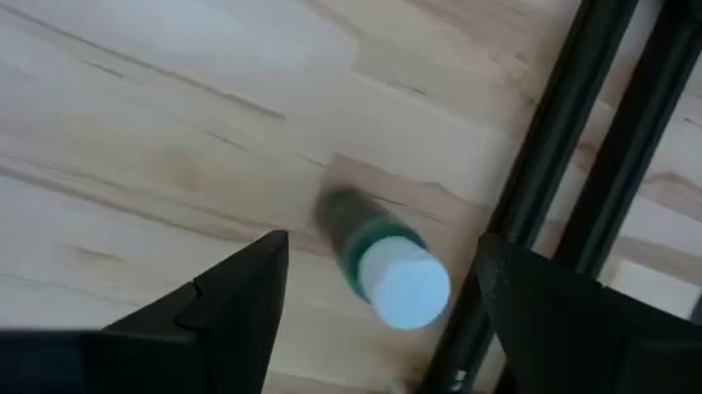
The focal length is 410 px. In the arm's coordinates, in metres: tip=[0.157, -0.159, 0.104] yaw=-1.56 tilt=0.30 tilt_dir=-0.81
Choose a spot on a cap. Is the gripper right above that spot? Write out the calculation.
Cap: at (403, 277)
Spot straight below the gripper: (318, 180)
Gap right in the picture ≈ 0.014 m
Gap up in the picture ≈ -0.018 m
Picture right, in the arm's axes = (cos(yaw), sin(yaw)) = (cos(-1.56), sin(-1.56)) = (0.011, -1.000)
Picture up, in the arm's axes = (-sin(yaw), cos(yaw)) = (1.000, 0.011)
Move = gap right × picture right + gap up × picture up = 0.014 × (0.011, -1.000) + (-0.018) × (1.000, 0.011) = (-0.018, -0.014) m
Goal = tip + move = (0.157, -0.159) + (-0.018, -0.014) = (0.139, -0.173) m
Length of the move = √((-0.018)² + (-0.014)²) = 0.023 m
Lined up (within 0.02 m)? 0.023 ≥ 0.02, so no
